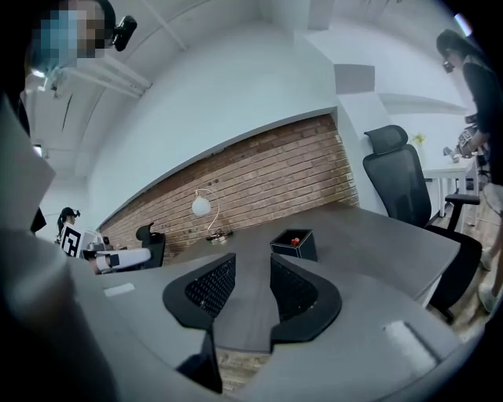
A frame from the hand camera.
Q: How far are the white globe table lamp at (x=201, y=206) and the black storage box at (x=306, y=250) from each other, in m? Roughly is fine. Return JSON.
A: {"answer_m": 0.70}
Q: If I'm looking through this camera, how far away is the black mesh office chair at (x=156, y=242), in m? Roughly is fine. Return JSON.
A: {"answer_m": 0.92}
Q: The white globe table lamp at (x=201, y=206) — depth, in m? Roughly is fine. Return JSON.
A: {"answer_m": 0.77}
